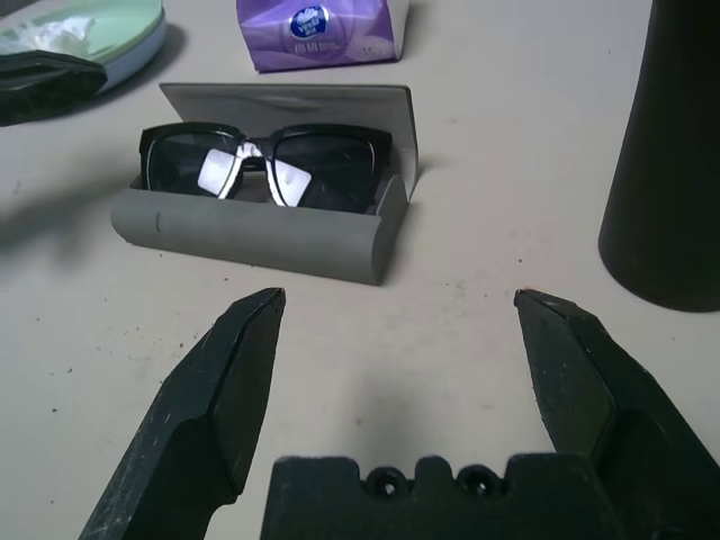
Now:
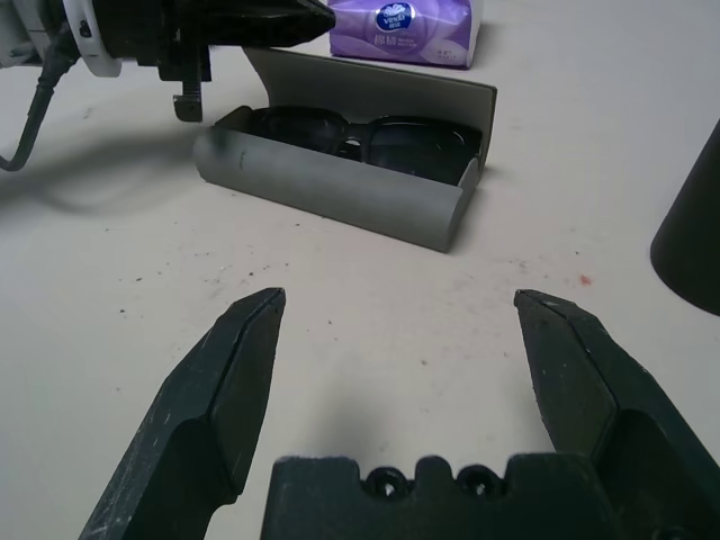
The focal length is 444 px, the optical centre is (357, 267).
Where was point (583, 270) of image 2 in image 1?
[525, 279]
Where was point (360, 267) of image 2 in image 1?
[290, 317]
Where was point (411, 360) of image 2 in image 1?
[345, 419]
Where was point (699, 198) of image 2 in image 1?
[627, 191]
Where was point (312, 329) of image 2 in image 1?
hidden
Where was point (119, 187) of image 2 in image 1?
[49, 267]
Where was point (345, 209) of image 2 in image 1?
[269, 256]
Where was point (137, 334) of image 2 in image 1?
[69, 434]
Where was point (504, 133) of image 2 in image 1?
[438, 129]
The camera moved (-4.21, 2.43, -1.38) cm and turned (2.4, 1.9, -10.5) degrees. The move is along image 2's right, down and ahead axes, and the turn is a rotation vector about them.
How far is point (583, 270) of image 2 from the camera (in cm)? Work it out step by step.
Same point in image 1: (525, 279)
Lens distortion: small
Without the rotation = (525, 279) rotated by (-2.4, -1.9, 10.5) degrees = (502, 326)
Parallax in x = 502 - 583 = -81 px
Pixels from centre = 502 - 357 = 145 px
Depth = (focal length * move right - pixels from centre * move ahead) / parallax = (444 * (-4.21) - 145 * (-1.38)) / (-81) = (-1869.24 - (-200.1)) / (-81) = -1669.14 / (-81) = 20.6 cm
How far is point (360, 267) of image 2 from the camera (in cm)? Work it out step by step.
Same point in image 1: (290, 317)
Lens distortion: small
Without the rotation = (290, 317) rotated by (-2.4, -1.9, 10.5) degrees = (265, 322)
Parallax in x = 265 - 360 = -95 px
Pixels from centre = 265 - 357 = -92 px
Depth = (focal length * move right - pixels from centre * move ahead) / parallax = (444 * (-4.21) - (-92) * (-1.38)) / (-95) = (-1869.24 - 126.96) / (-95) = -1996.2 / (-95) = 21.0 cm
